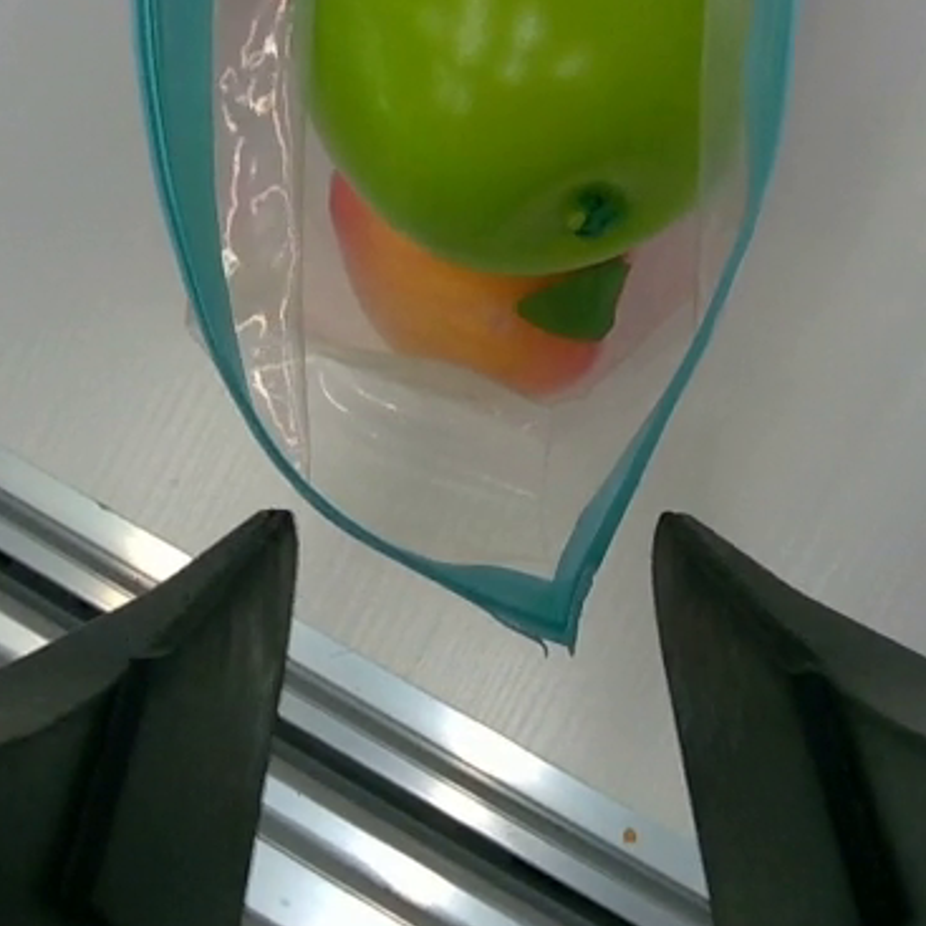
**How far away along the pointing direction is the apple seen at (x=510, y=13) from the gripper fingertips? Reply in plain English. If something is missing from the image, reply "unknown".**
Close to 1.7 in.

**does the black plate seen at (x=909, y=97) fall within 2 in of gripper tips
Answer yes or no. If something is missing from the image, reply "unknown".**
unknown

